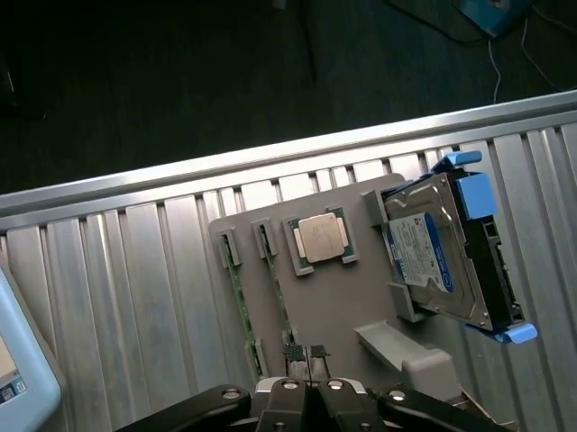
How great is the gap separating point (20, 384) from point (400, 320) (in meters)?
0.350

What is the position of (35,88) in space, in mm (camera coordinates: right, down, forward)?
(-872, -455, 1213)

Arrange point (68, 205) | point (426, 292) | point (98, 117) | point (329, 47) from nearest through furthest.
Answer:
point (426, 292) < point (68, 205) < point (98, 117) < point (329, 47)

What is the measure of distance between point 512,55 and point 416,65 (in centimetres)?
39.6

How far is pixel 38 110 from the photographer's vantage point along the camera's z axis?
1203 mm

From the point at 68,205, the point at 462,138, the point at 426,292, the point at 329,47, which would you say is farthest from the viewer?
the point at 329,47

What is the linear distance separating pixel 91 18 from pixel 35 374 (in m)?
1.373

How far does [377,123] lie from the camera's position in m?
1.273

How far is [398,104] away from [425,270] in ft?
3.760

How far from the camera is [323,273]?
35.6cm

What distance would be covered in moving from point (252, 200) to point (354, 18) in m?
1.239

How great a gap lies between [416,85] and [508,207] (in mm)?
1068

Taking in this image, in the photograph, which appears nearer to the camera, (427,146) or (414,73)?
(427,146)

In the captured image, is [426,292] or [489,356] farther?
[489,356]

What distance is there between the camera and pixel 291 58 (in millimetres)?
1281

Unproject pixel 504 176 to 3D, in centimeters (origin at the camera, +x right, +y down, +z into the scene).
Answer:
(23.7, -4.7, 38.5)

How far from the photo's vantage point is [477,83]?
132.5 cm

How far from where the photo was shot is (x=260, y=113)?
1246mm

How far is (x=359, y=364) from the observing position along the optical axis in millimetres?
350

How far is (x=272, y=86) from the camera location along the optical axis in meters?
1.262

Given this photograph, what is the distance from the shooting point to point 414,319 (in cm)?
31.9

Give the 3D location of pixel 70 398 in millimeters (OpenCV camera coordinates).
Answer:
(-210, 173, 340)

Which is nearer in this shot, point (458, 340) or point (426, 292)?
point (426, 292)
